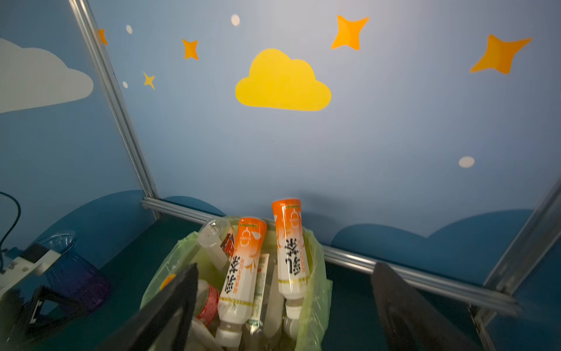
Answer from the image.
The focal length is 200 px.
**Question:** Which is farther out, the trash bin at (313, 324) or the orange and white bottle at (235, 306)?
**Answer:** the orange and white bottle

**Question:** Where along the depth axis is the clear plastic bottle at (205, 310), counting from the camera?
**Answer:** 32.5 cm

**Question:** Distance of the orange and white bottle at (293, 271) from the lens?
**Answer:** 33.8 cm

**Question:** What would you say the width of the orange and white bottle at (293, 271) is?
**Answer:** 5.2 cm

